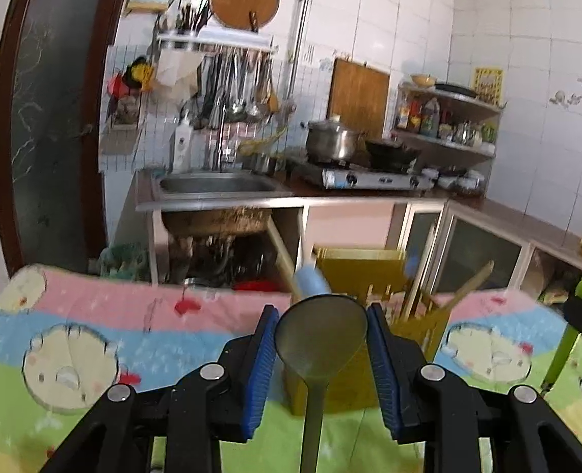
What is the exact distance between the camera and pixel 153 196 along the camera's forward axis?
98.7 cm

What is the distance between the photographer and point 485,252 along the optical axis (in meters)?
1.408

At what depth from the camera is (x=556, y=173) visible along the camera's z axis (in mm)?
1399

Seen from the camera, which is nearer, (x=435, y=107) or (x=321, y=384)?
(x=321, y=384)

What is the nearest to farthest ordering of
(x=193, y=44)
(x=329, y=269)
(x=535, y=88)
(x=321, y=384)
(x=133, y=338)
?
(x=321, y=384), (x=329, y=269), (x=133, y=338), (x=193, y=44), (x=535, y=88)

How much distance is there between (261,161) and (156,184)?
582 mm

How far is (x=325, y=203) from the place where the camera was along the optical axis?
1207mm

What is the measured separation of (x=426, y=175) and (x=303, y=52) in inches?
46.24

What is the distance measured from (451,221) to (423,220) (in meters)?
0.174

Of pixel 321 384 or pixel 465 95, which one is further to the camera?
pixel 465 95

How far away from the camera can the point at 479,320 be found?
0.468m

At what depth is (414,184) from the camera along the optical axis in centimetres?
151.7

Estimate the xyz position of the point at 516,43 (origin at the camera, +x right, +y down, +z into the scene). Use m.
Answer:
(1.516, -1.357, 1.445)

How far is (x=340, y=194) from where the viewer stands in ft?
4.202

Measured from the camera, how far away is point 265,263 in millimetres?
1521

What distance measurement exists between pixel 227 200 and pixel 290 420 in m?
0.841

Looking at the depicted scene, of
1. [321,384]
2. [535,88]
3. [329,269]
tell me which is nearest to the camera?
[321,384]

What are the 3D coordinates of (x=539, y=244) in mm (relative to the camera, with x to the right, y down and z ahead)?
(1142, 40, 1126)

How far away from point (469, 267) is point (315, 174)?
3.223 feet

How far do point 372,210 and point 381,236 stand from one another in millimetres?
175

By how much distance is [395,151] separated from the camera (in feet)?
4.974

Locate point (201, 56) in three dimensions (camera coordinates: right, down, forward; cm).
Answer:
(-41.6, -79.1, 119.8)
